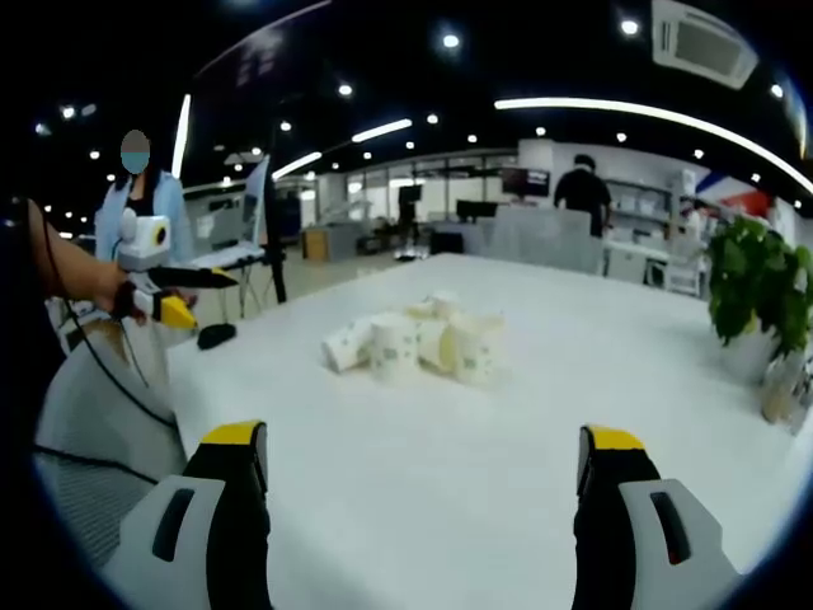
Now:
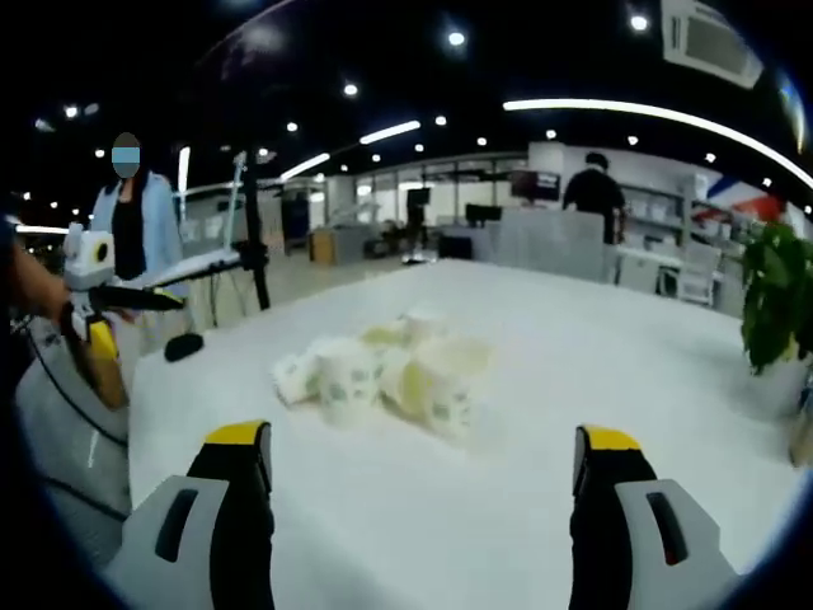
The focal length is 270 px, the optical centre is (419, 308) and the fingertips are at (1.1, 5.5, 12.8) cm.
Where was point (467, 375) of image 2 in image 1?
[489, 335]
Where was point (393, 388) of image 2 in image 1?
[431, 350]
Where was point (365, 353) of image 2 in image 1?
[409, 324]
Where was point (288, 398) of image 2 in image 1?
[341, 365]
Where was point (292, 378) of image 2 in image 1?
[347, 347]
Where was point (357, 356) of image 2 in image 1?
[403, 326]
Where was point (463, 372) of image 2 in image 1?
[485, 333]
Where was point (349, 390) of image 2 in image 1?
[401, 351]
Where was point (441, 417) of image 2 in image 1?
[470, 367]
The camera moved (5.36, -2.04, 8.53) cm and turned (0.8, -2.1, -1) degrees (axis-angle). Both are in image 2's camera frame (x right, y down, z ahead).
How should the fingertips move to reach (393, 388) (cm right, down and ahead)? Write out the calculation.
Match in image 1: (431, 350)
Lens distortion: small
With the camera's turn undone = (431, 350) rotated by (-0.8, 2.1, 1) degrees = (440, 354)
Parallax in x = 440 − 393 = 47 px
Pixels from centre = 440 − 419 = 21 px
Depth = (focal length × move right − pixels from centre × move ahead) ÷ parallax = (270 × 5.36 − 21 × 8.53) ÷ 47 = (1447.2 − 179.13) ÷ 47 = 1268.07 ÷ 47 = 27.0 cm
Right of the camera ≈ -2.7 cm
Down from the camera ≈ 8.2 cm
From the fingertips = (right, down, depth) − fingertips = (-2.7, 8.2, 27.0) − (1.1, 5.5, 12.8) = (-3.8, 2.7, 14.2) cm
Between the fingers? no
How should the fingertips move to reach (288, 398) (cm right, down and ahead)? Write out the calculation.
Match in image 1: (341, 365)
Lens distortion: too large to triangulate
Depth ≈ 27.1 cm
Right of the camera ≈ -15.0 cm
Down from the camera ≈ 10.3 cm
From the fingertips = (right, down, depth) − fingertips = (-15.0, 10.3, 27.1) − (1.1, 5.5, 12.8) = (-16.1, 4.8, 14.3) cm
Between the fingers? no
